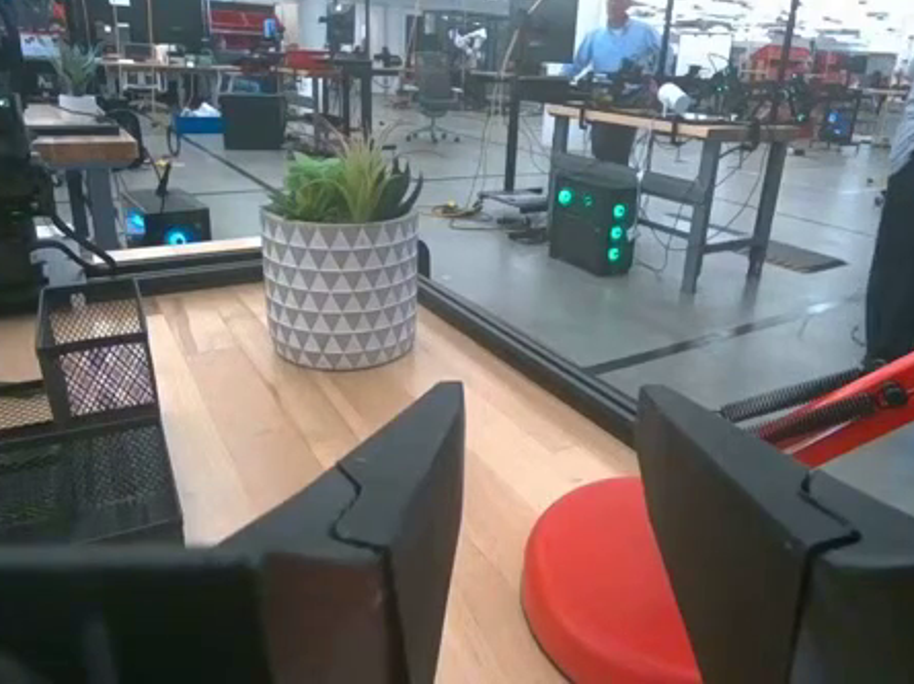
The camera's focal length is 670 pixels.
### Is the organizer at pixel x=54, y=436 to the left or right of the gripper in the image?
Left.

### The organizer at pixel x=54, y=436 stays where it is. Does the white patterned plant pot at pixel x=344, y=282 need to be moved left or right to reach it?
Left.

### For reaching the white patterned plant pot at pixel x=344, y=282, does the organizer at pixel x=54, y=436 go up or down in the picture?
Up.

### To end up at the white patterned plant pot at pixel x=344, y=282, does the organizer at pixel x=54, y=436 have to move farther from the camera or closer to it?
Farther.

